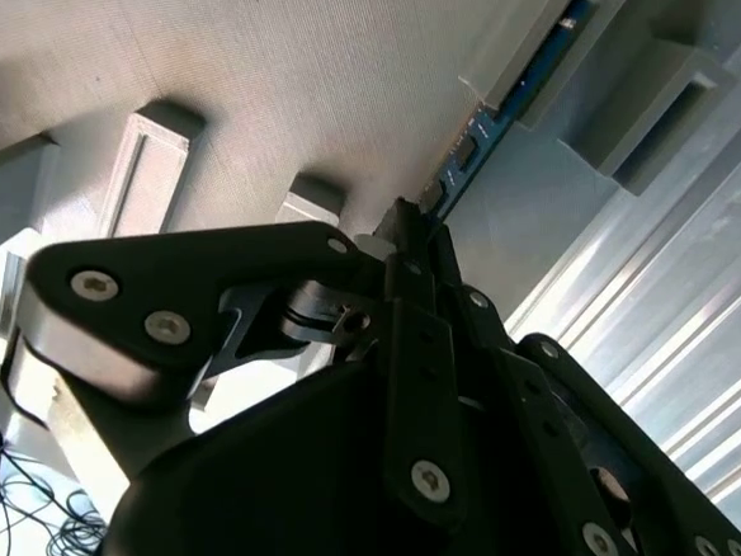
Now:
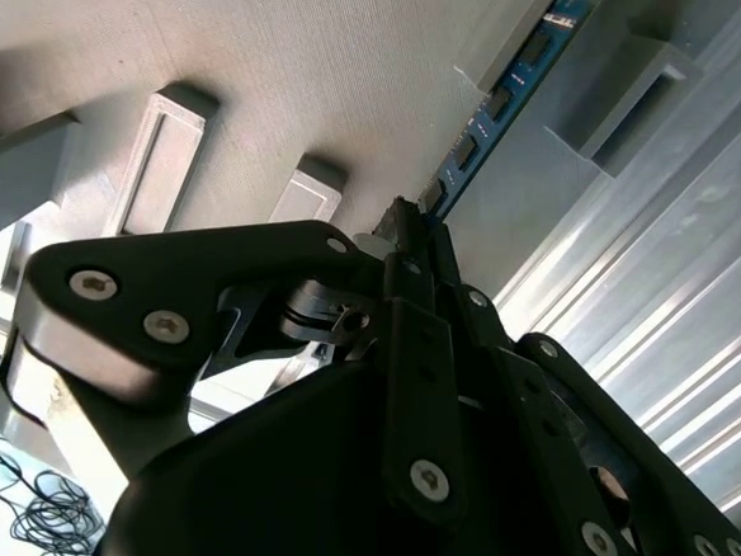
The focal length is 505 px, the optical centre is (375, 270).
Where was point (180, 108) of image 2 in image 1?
[162, 128]
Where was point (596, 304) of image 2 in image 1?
[619, 319]
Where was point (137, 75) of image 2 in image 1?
[116, 93]
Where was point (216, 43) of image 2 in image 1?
[199, 57]
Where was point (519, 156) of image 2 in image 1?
[533, 167]
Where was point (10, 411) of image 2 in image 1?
on the gripper
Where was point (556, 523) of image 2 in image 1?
on the gripper
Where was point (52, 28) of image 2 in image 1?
[22, 48]
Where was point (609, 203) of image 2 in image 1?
[632, 213]
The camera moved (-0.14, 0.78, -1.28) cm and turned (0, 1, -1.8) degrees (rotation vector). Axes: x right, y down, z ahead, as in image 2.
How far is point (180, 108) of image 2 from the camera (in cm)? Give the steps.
Same point in image 1: (162, 128)
Lens distortion: small
Without the rotation = (162, 128) rotated by (0, -1, 1.8) degrees = (156, 120)
Shift in x = 156 − 180 = -24 px
Pixels from centre = 156 − 375 = -219 px
Depth = (focal length × move right − pixels from centre × move ahead) / shift = (505 × (-0.14) − (-219) × (-1.28)) / (-24) = (-70.7 − 280.32) / (-24) = -351.02 / (-24) = 14.6 cm
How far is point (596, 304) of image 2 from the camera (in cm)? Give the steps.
Same point in image 1: (619, 319)
Lens distortion: small
Without the rotation = (619, 319) rotated by (0, -1, 1.8) degrees = (607, 326)
Shift in y = 326 − 304 = 22 px
Pixels from centre = 326 − 270 = 56 px
Depth = (focal length × move down − pixels from centre × move ahead) / shift = (505 × 0.78 − 56 × (-1.28)) / 22 = (393.9 − (-71.68)) / 22 = 465.58 / 22 = 21.2 cm
